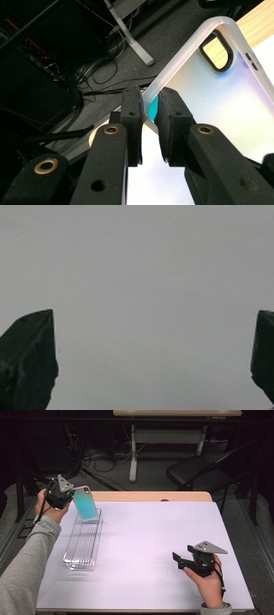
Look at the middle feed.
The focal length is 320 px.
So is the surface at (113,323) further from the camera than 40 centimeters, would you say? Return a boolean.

False

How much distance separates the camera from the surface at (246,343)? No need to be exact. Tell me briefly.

Looks like 20 centimeters.

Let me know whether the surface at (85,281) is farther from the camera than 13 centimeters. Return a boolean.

True

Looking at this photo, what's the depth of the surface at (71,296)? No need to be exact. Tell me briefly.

25 centimeters or so.

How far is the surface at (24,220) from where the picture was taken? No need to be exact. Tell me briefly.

33 centimeters, roughly.

